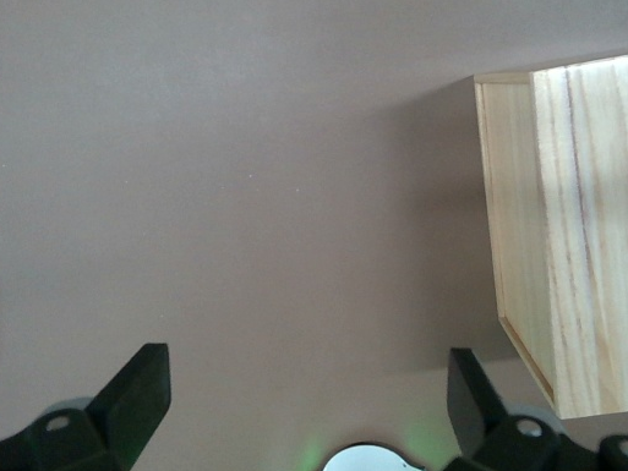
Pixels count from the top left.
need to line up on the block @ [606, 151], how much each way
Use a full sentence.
To point right at the block, I need to shift 9.5 in to the right and 3.1 in up.
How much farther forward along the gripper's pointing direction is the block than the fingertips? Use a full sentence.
The fingertips would come level with the block after a forward move of 9.9 in.
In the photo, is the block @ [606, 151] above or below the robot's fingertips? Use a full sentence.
The block @ [606, 151] appears above the robot's fingertips in the photo.
